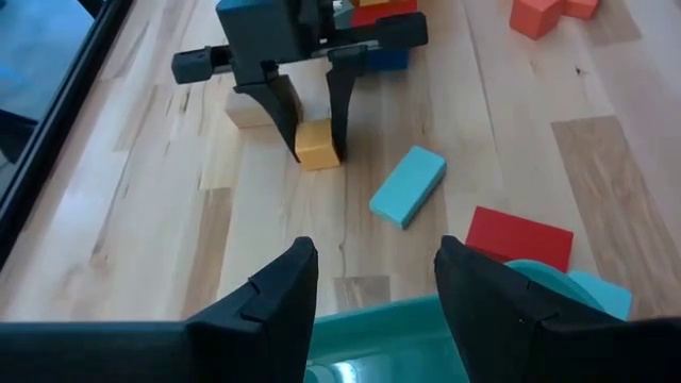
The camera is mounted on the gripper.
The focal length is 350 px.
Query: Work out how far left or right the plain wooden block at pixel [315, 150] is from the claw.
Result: Left by 3.3 cm.
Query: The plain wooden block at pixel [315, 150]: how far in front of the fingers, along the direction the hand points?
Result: Around 16.9 cm.
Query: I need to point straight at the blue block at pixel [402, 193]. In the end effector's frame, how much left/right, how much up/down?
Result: Right by 3.2 cm, down by 2.9 cm.
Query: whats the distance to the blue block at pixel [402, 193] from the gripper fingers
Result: Around 14.6 cm.
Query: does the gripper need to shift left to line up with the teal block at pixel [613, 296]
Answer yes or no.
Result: No.
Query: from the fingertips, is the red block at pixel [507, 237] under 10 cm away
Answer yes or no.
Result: No.
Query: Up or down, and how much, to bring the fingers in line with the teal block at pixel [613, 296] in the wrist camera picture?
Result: Down by 5.6 cm.
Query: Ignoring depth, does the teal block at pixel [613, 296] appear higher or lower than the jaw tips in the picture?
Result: Lower.
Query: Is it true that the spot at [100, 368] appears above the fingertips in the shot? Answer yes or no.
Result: No.
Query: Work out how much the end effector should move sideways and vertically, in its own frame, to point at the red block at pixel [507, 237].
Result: Right by 9.4 cm, down by 4.6 cm.
